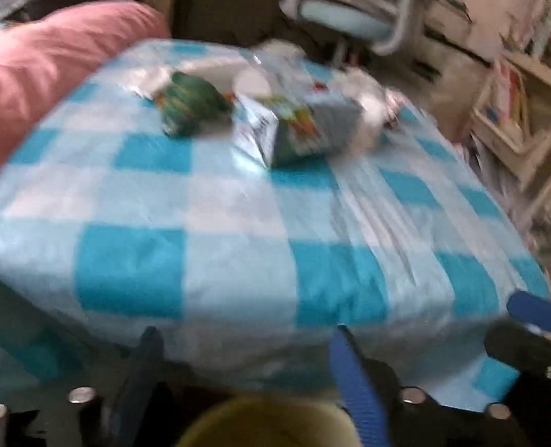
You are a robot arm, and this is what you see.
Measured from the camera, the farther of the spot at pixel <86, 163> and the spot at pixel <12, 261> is the spot at pixel <86, 163>.
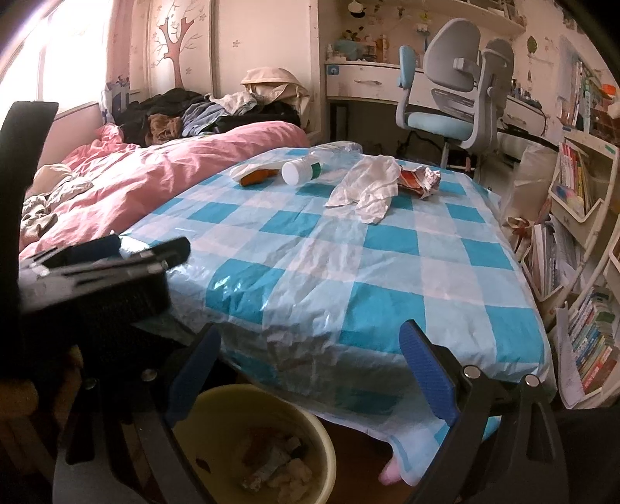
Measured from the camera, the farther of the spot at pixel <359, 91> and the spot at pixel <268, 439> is the spot at pixel <359, 91>.
